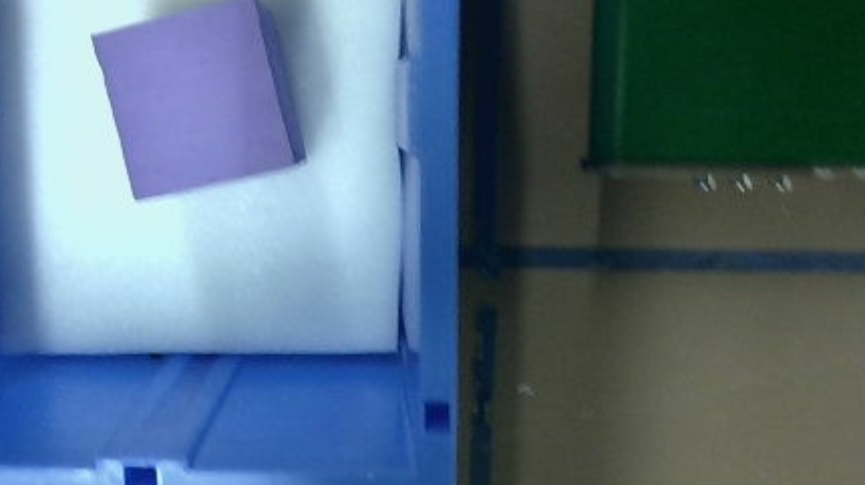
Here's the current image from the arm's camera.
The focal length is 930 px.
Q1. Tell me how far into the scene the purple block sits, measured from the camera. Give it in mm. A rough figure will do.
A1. roughly 326mm

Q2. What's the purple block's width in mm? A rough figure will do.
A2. roughly 60mm

